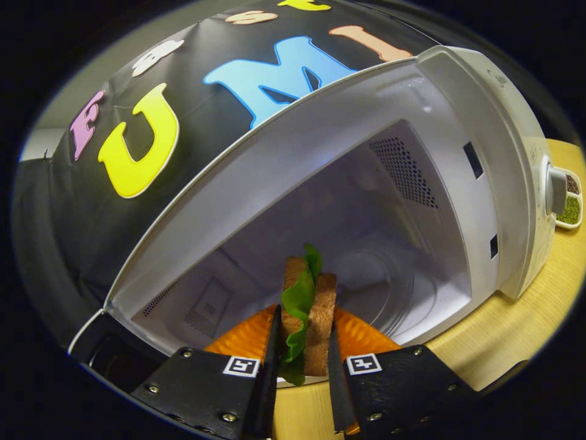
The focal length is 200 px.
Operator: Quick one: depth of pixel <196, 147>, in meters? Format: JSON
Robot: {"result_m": 0.365}
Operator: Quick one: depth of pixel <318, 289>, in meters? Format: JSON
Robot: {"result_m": 0.123}
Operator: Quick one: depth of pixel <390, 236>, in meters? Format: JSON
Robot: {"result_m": 0.225}
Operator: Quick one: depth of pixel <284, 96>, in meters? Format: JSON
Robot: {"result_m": 0.356}
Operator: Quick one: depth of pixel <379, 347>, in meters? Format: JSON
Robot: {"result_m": 0.071}
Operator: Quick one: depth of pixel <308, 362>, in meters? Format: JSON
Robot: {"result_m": 0.088}
